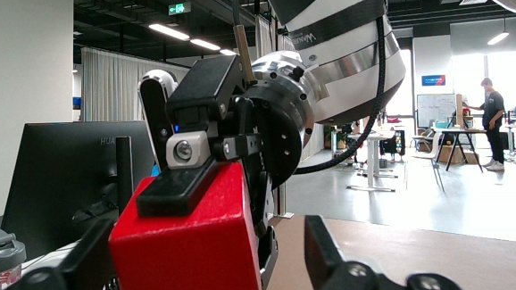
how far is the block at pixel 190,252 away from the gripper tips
The block at pixel 190,252 is 4.9 cm away.
